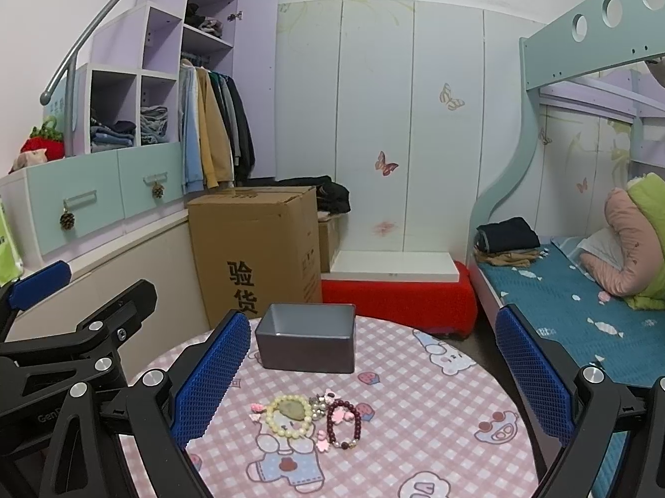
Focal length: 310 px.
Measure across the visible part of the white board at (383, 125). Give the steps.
Real span ≈ 39.5 cm
Opposite edges: (337, 124), (409, 127)
Apparent span = √((409 − 337)² + (127 − 124)²) = 72 px
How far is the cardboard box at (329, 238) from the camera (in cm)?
152.1
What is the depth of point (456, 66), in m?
1.489
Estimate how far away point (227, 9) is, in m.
1.357
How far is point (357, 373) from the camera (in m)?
0.428
